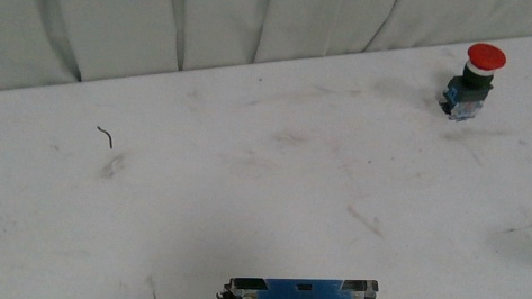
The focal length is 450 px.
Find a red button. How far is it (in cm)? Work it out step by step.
Pixel: (485, 56)
Opposite edges: (469, 56), (505, 56)
Apparent size = 505 - 469 = 36 px
True size ~ 3.4 cm
Distance = focal length * true size / apparent size = 450 * 3.4 / 36 = 42.5 cm
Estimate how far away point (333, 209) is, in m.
0.408
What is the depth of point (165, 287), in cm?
35.1
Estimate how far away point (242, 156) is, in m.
0.436
